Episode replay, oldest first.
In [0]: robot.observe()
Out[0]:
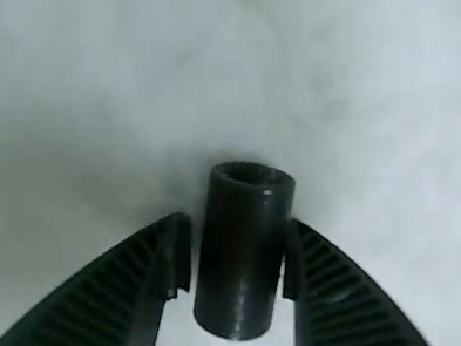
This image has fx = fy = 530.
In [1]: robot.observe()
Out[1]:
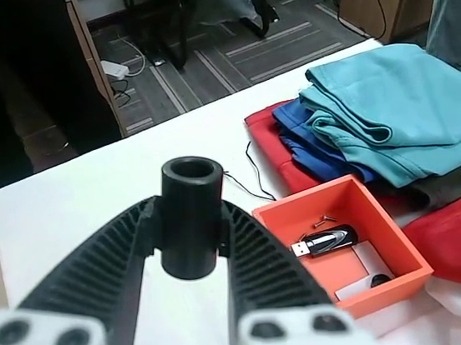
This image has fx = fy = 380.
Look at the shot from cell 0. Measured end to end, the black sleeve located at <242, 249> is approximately 1.6 inches.
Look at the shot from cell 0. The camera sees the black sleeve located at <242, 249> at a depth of 4.5 inches.
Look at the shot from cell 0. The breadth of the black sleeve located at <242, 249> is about 0.7 inches.
